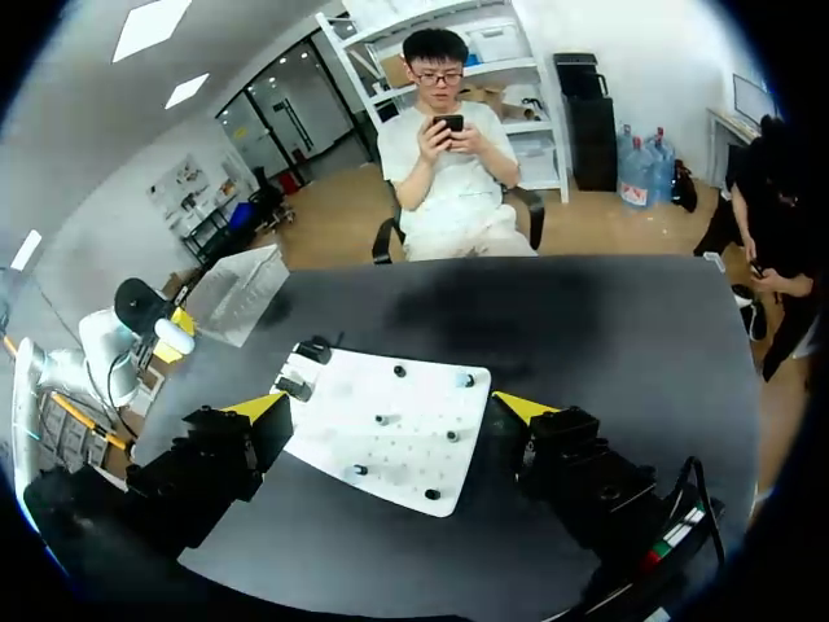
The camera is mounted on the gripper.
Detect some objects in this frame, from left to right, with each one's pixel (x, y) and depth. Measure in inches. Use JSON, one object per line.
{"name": "cardboard box", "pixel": [176, 280], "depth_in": 108.0}
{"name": "cardboard box", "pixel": [267, 237], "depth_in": 117.2}
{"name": "black office chair", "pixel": [270, 205], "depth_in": 124.9}
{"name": "cardboard box", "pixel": [394, 68], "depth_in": 47.9}
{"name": "white pegboard", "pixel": [400, 432], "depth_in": 10.3}
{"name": "cardboard box", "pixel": [491, 95], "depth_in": 47.8}
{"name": "black office chair", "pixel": [533, 201], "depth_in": 29.5}

